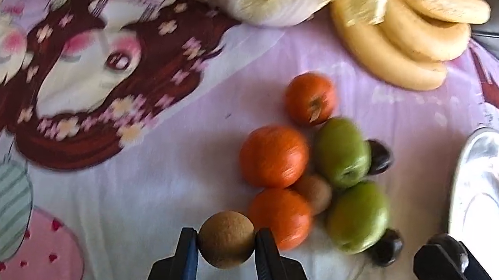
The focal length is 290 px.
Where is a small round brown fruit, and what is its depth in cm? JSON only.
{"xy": [226, 239], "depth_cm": 11.6}
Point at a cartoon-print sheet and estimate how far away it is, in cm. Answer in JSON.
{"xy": [85, 197], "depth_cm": 16.4}
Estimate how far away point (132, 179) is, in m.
0.173
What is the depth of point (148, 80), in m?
0.197
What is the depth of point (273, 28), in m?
0.228
